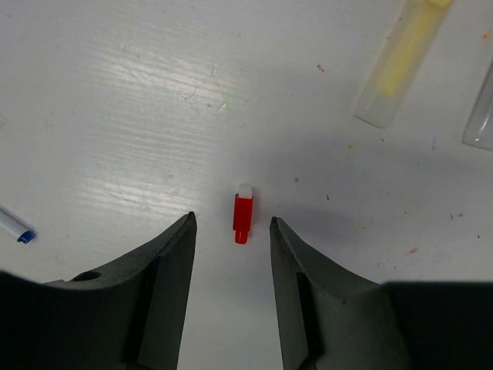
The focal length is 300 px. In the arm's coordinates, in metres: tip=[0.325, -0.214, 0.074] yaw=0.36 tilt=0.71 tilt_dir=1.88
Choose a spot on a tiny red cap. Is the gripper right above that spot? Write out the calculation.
Tiny red cap: at (243, 204)
Where the gripper would land: (234, 198)
Gap right in the picture ≈ 0.007 m
Gap up in the picture ≈ -0.005 m
Picture right, in the arm's axes = (cos(yaw), sin(yaw)) = (cos(0.36), sin(0.36)) = (0.936, 0.352)
Picture up, in the arm's axes = (-sin(yaw), cos(yaw)) = (-0.352, 0.936)
Move = gap right × picture right + gap up × picture up = 0.007 × (0.936, 0.352) + (-0.005) × (-0.352, 0.936) = (0.008, -0.002) m
New position = tip + move = (0.325, -0.214) + (0.008, -0.002) = (0.333, -0.216) m
Distance to move = √(0.008² + (-0.002)²) = 0.008 m
Lined up (within 0.02 m)? 0.008 < 0.02, so yes
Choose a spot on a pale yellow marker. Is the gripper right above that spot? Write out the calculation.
Pale yellow marker: at (414, 31)
Where the gripper would land: (234, 198)
Gap right in the picture ≈ 0.112 m
Gap up in the picture ≈ 0.107 m
Picture right, in the arm's axes = (cos(yaw), sin(yaw)) = (cos(0.36), sin(0.36)) = (0.936, 0.352)
Picture up, in the arm's axes = (-sin(yaw), cos(yaw)) = (-0.352, 0.936)
Move = gap right × picture right + gap up × picture up = 0.112 × (0.936, 0.352) + 0.107 × (-0.352, 0.936) = (0.067, 0.140) m
New position = tip + move = (0.325, -0.214) + (0.067, 0.140) = (0.392, -0.074) m
Distance to move = √(0.067² + 0.140²) = 0.155 m
Lined up (within 0.02 m)? 0.155 ≥ 0.02, so no
